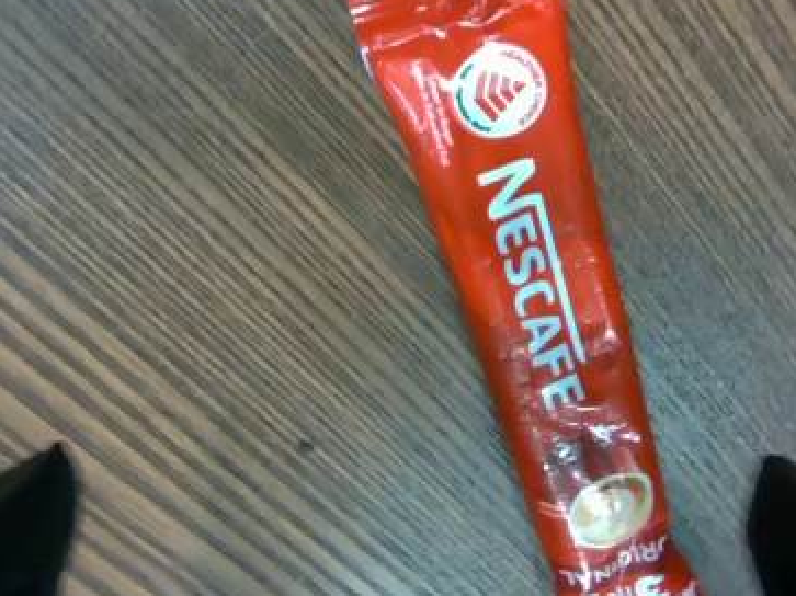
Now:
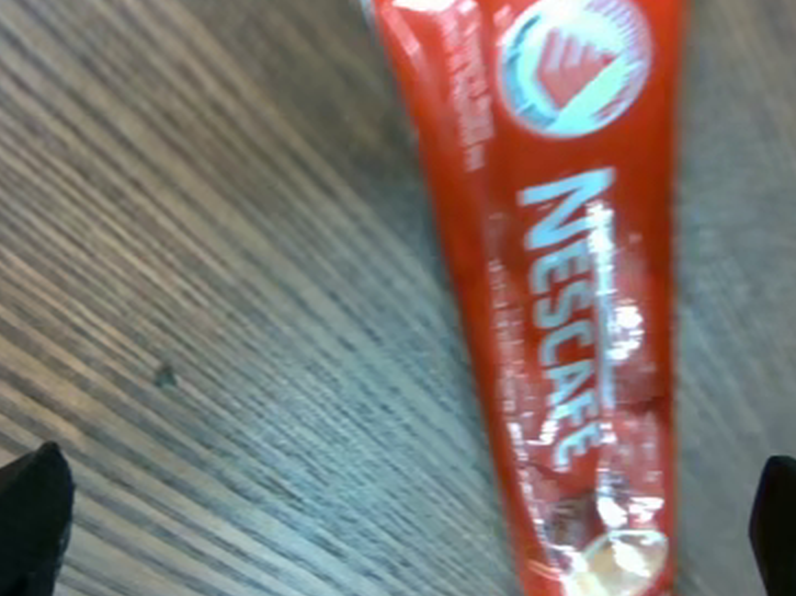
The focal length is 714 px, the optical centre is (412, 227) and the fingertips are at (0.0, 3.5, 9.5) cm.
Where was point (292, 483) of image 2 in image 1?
[405, 543]
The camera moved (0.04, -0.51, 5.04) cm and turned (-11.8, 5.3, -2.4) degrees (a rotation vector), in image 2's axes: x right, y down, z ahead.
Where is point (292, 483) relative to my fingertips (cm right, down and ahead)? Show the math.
Match in image 1: (405, 543)
Lens distortion: small
With the camera's turn undone = (405, 543) rotated by (11.8, -5.3, 2.4) degrees = (332, 379)
Disparity in y = 379 - 483 = -104 px
Pixels from centre = 379 - 227 = 152 px
Depth = (focal length * move down - pixels from centre * move ahead) / disparity = (714 * (-0.51) - 152 * 5.04) / (-104) = (-364.14 - 766.08) / (-104) = -1130.22 / (-104) = 10.9 cm
Right of the camera = (x - centre x) * depth / focal length = (292 - 412) * 10.9 / 714 = -1.8 cm
Down from the camera = (y - centre y) * depth / focal length = (483 - 227) * 10.9 / 714 = 3.9 cm
Offset = (right, down, depth) - fingertips = (-1.8, 3.9, 10.9) - (0.0, 3.5, 9.5) = (-1.8, 0.4, 1.4) cm
Between the fingers? maybe
